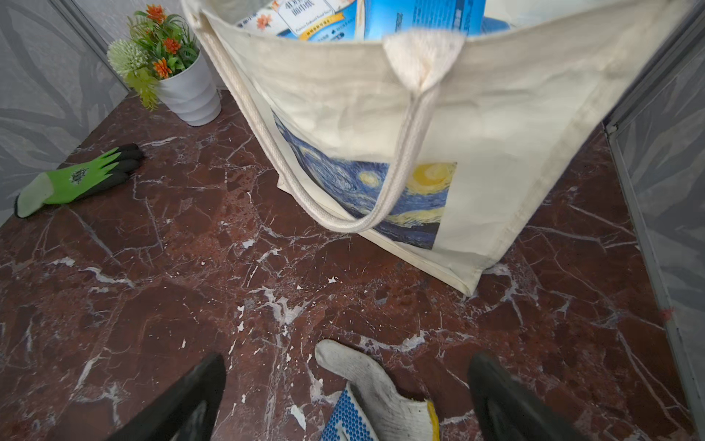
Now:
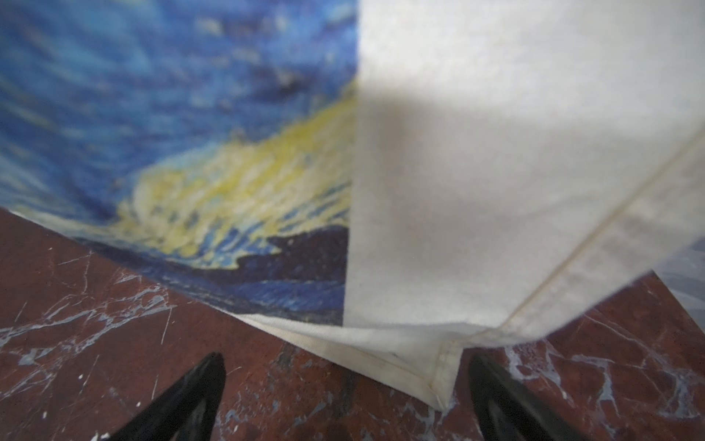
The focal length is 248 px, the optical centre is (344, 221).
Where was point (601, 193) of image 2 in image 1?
[495, 223]
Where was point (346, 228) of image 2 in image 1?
[438, 223]
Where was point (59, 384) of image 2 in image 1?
[317, 258]
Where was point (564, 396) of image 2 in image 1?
[536, 305]
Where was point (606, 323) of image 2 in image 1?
[583, 280]
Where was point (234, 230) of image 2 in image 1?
[414, 221]
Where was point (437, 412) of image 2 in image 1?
[467, 297]
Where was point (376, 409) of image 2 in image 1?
[439, 290]
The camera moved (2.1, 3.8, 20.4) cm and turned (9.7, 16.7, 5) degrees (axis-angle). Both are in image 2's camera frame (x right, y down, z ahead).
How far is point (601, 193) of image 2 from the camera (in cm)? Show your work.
Match in image 1: (495, 223)
Lens distortion: small
Corrected for the turn = (495, 223) rotated by (-9.7, -16.7, -5) degrees = (411, 254)
Disparity in x = 411 − 601 = -190 px
Pixels from centre = 411 − 344 = 67 px
Depth = (focal length × move right − pixels from centre × move ahead) / disparity = (248 × 2.1 − 67 × 20.4) / (-190) = (520.8 − 1366.8) / (-190) = -846 / (-190) = 4.5 cm
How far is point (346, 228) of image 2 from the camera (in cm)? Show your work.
Match in image 1: (438, 223)
Lens distortion: small
Corrected for the turn = (438, 223) rotated by (-9.7, -16.7, -5) degrees = (364, 259)
Disparity in y = 259 − 228 = 31 px
Pixels from centre = 259 − 221 = 38 px
Depth = (focal length × move down − pixels from centre × move ahead) / disparity = (248 × 3.8 − 38 × 20.4) / 31 = (942.4 − 775.2) / 31 = 167.2 / 31 = 5.4 cm
